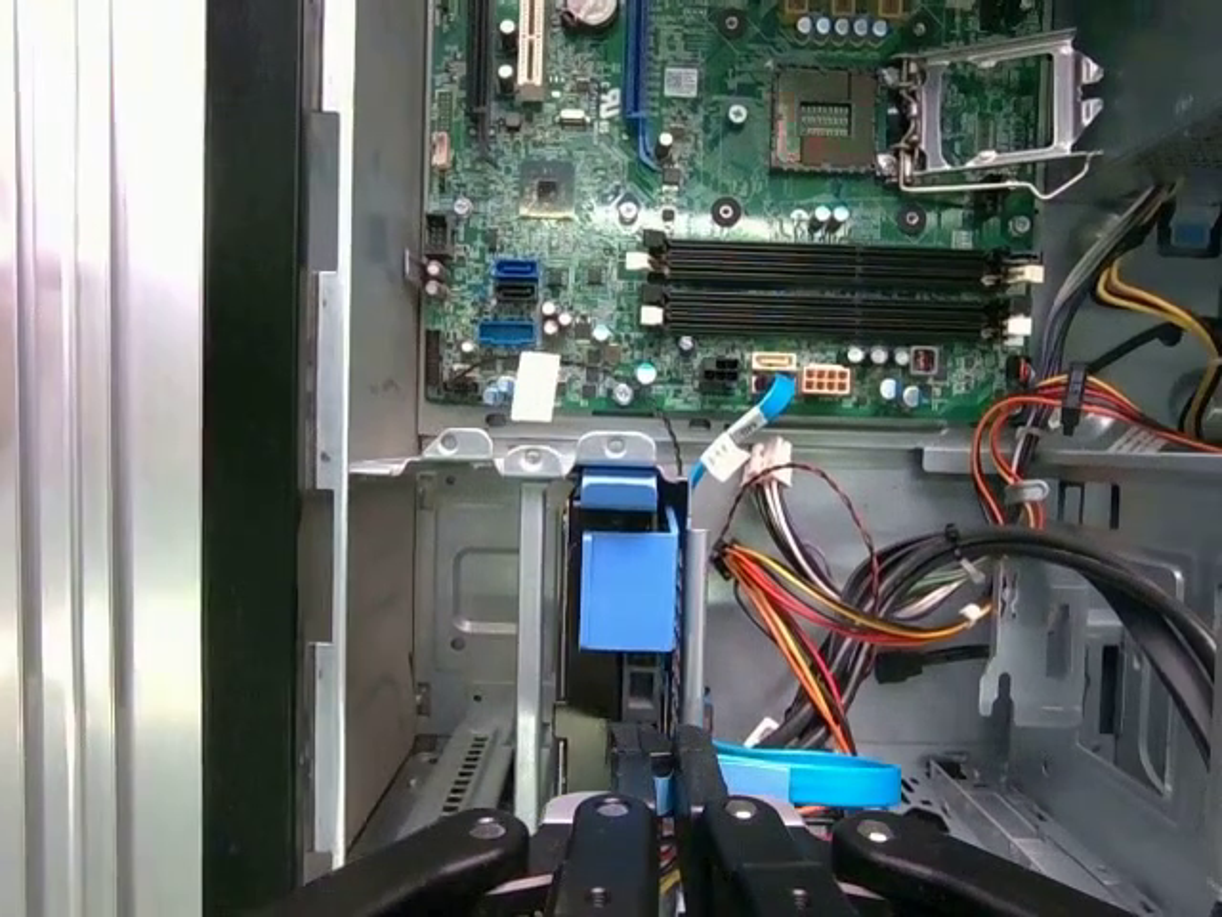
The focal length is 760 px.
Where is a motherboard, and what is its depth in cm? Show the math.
Pixel: (673, 205)
Edge pixels: (428, 197), (1035, 213)
Span in the image = √((1035 - 428)² + (213 - 197)²) = 607 px
Physical span ≈ 24.6 cm
Distance from the camera = focal length · physical span / span in the image = 760 · 24.6 / 607 = 30.8 cm
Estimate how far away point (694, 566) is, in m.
0.177
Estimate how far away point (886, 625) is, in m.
0.251
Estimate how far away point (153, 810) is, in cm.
15.2
